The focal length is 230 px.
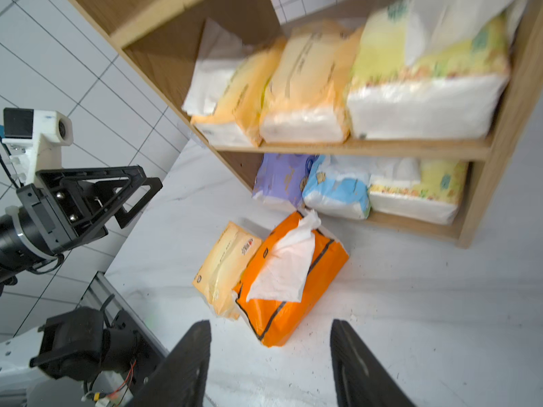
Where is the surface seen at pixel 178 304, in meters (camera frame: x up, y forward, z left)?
(-0.188, 0.455, 0.185)

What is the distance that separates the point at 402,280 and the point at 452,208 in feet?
0.337

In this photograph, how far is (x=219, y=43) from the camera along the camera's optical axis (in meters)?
0.296

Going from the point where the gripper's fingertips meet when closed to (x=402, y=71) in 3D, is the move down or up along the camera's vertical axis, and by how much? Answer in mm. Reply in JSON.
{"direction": "up", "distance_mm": 138}

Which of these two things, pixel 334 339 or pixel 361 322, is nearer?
pixel 334 339

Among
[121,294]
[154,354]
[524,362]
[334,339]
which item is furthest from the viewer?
[121,294]

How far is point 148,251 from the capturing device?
58.8 cm

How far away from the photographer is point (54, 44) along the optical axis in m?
0.516

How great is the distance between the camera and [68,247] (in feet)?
0.738

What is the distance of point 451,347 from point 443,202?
14.4 centimetres

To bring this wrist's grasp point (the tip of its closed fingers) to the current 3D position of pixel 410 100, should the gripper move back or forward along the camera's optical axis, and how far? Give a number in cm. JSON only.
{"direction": "forward", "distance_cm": 6.6}

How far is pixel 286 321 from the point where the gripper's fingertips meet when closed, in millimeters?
206

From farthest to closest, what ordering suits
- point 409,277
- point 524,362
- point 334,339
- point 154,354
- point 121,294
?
point 121,294
point 154,354
point 409,277
point 524,362
point 334,339

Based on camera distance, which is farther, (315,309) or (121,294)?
(121,294)

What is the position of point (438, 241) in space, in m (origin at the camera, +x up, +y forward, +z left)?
(-0.046, 0.293, -0.216)

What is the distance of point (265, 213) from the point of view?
45.9 cm

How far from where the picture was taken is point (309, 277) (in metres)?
0.285

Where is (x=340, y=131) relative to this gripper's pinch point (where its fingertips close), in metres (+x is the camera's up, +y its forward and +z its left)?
(0.112, 0.111, -0.062)

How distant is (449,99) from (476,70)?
1.9 centimetres

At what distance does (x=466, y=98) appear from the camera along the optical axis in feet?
0.486

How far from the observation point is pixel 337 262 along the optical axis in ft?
1.040

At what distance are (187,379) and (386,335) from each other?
10.87 inches

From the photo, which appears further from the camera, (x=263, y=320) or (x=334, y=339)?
(x=263, y=320)

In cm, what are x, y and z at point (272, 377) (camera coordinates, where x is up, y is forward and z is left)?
(-22.2, 31.2, -0.1)

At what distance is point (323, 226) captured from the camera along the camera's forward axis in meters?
0.380

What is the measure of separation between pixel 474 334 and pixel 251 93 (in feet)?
1.112

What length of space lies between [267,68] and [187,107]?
10.7cm
